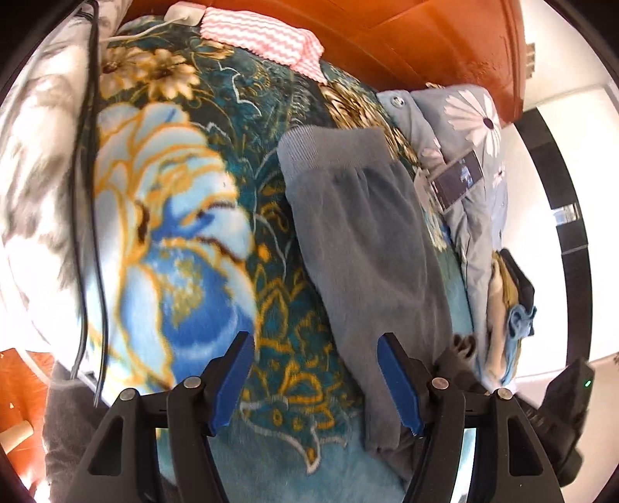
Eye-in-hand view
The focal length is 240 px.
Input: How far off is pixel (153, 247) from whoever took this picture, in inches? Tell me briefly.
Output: 4.4 inches from the camera.
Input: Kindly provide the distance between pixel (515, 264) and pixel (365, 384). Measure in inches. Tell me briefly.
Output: Best guess: 27.7 inches.
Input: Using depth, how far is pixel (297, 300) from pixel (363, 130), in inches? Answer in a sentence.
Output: That's roughly 6.7 inches.
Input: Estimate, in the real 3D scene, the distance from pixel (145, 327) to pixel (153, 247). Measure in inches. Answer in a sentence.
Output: That's roughly 1.8 inches.
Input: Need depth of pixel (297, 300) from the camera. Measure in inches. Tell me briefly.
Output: 7.0 inches from the camera.
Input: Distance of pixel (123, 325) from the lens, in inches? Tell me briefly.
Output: Around 3.7 inches.
